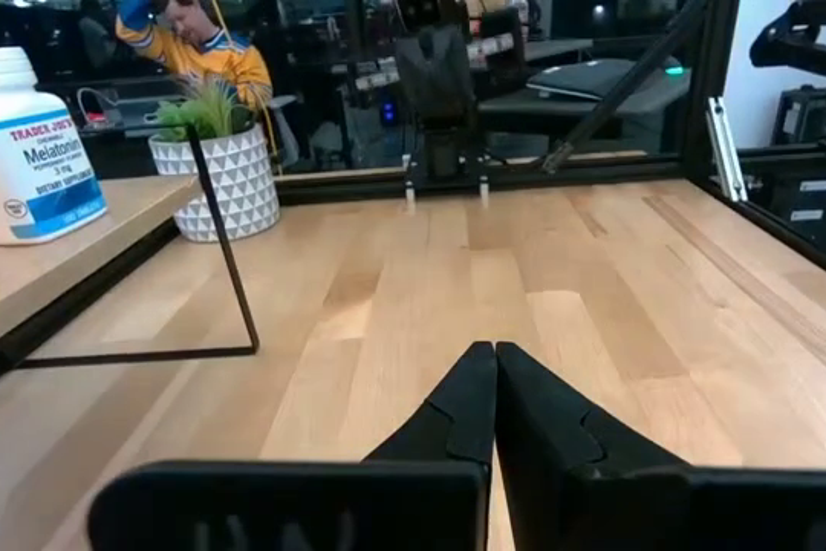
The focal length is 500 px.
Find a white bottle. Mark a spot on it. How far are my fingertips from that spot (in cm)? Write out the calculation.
Where the fingertips would meet: pixel (495, 367), depth ≈ 11.0 cm
White bottle: pixel (25, 146), depth ≈ 22.2 cm
Forward = object depth - fingertip depth = 22.2 - 11.0 = 11.2 cm
Right of the fingertips ≈ -20.2 cm
Down from the fingertips ≈ -8.0 cm
Total distance = √(forward² + right² + down²) = √(11.2² + (-20.2)² + (-8.0)²) = 24.4 cm
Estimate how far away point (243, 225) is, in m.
0.624
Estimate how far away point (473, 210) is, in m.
0.667
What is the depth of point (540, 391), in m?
0.079
